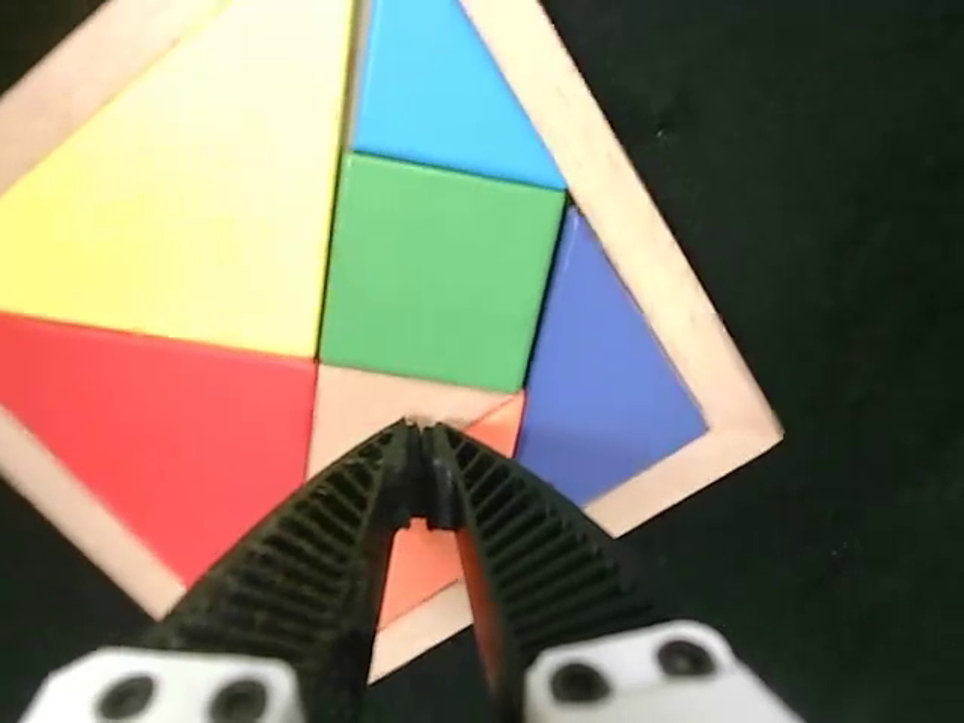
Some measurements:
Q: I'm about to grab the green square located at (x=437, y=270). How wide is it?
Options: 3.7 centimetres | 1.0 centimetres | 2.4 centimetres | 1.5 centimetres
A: 3.7 centimetres
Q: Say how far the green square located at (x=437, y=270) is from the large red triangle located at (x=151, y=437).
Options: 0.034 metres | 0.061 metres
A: 0.061 metres
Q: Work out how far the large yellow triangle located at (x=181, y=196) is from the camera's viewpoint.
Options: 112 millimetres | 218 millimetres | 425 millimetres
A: 112 millimetres
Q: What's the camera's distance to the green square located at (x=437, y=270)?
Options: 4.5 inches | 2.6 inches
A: 4.5 inches
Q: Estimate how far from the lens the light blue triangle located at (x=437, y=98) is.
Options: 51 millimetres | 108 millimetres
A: 108 millimetres
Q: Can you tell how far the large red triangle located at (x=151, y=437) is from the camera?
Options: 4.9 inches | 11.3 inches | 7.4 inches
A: 4.9 inches
